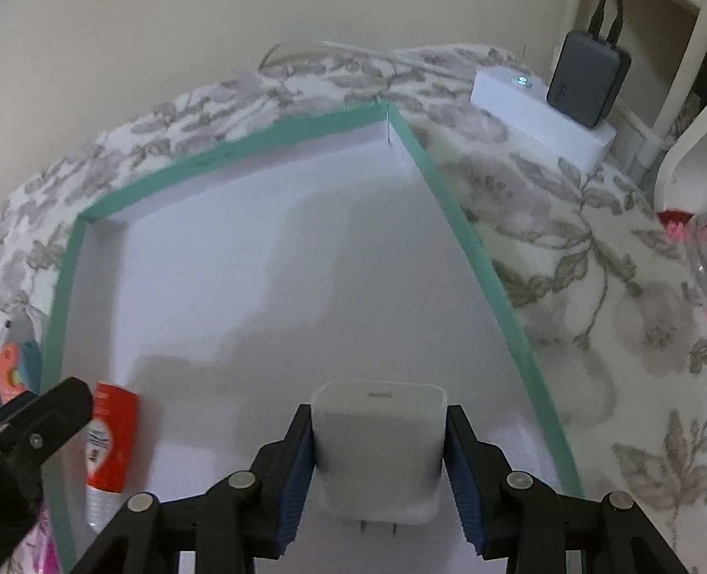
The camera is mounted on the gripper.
[request] Q: distance between pixel (487,178) and the white charger block at (378,434) (inches)? Digits only.
[reply] 7
[request] Between pixel (640,336) and the white charger block at (378,434), which is further from where the shot was taken?
[reply] pixel (640,336)
[request] Pixel (155,206) or pixel (657,478), farther from camera?
[reply] pixel (155,206)
